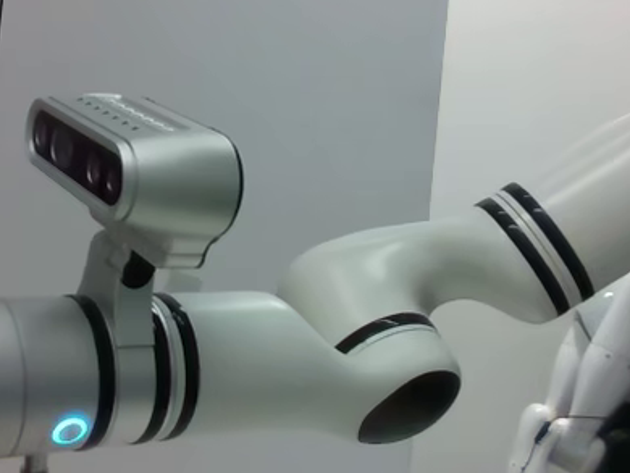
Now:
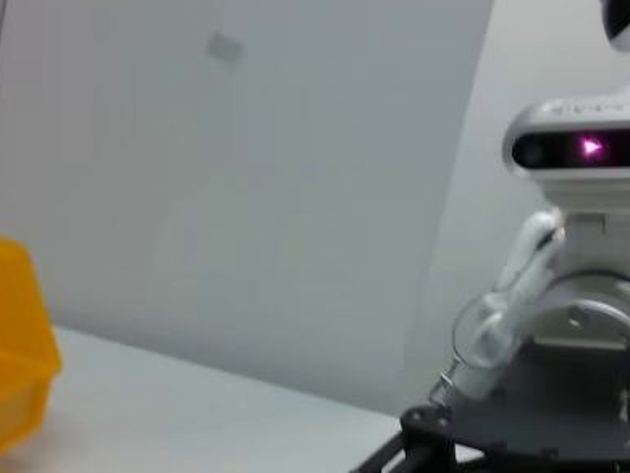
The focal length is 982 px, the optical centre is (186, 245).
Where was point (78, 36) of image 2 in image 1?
[44, 287]
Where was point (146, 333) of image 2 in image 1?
out of view
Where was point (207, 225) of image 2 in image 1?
[184, 460]
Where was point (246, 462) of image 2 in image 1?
out of view
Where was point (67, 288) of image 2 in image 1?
out of view
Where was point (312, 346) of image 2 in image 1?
out of view
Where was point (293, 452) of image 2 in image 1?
out of view
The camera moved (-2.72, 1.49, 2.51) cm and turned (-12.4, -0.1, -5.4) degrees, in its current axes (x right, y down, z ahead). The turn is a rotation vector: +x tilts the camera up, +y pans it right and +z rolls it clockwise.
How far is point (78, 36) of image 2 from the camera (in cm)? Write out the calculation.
Same point in image 1: (44, 287)
Lens distortion: small
Without the rotation = (44, 287) rotated by (12.4, 0.1, 5.4) degrees = (50, 59)
Parallax in x = 50 − 78 = -28 px
Pixels from centre = 50 − 186 = -136 px
Depth = (focal length × move right − pixels from centre × move ahead) ÷ parallax = (982 × (-2.72) − (-136) × 2.51) ÷ (-28) = (-2671.04 − (-341.36)) ÷ (-28) = -2329.68 ÷ (-28) = 83.2 cm
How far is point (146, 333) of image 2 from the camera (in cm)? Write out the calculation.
Same point in image 1: out of view, so can't triangulate
Depth by eye ≈ 83.6 cm
